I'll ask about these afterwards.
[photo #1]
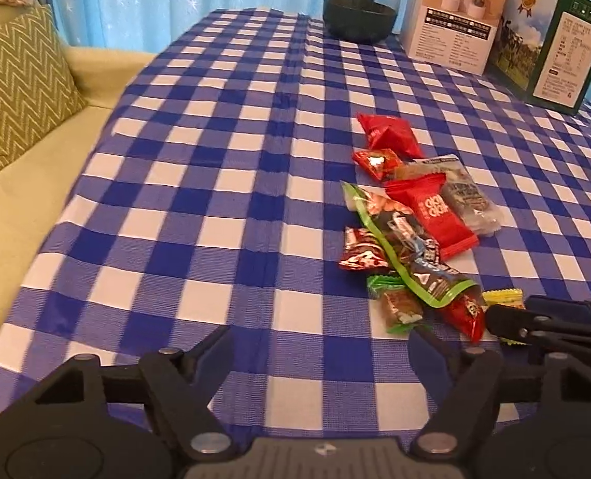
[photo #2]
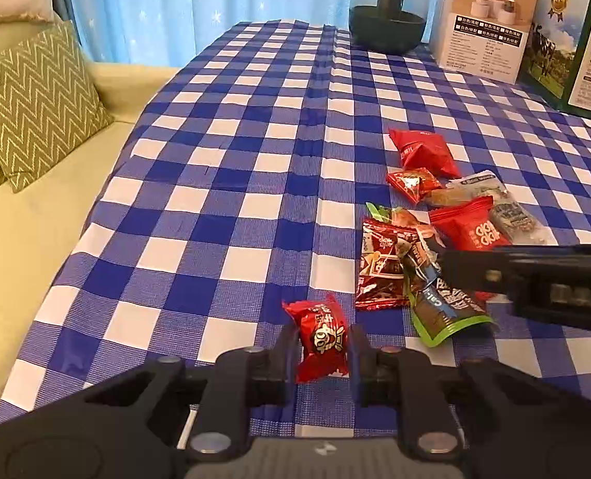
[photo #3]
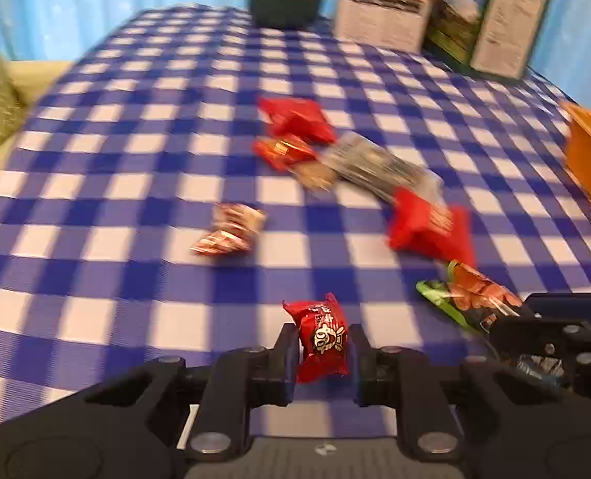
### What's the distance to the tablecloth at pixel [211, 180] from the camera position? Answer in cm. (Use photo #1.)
I'd say 29.0 cm.

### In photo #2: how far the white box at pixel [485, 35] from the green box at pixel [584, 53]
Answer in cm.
It comes to 15.7 cm.

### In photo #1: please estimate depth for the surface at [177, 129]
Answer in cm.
About 33.4 cm from the camera.

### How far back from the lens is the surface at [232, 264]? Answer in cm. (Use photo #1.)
Looks like 23.7 cm.

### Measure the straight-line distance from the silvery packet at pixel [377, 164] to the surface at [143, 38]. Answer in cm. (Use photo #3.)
roughly 42.3 cm

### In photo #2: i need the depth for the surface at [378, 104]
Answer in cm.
I'd estimate 39.9 cm.

